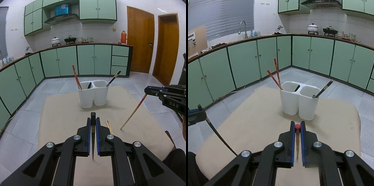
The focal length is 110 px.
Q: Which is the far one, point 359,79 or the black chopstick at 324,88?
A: point 359,79
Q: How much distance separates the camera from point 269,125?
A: 16.0 in
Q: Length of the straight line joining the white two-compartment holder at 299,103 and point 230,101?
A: 53.1 in
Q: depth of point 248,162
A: 2.4 in
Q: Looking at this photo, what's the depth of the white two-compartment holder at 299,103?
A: 15.3 in
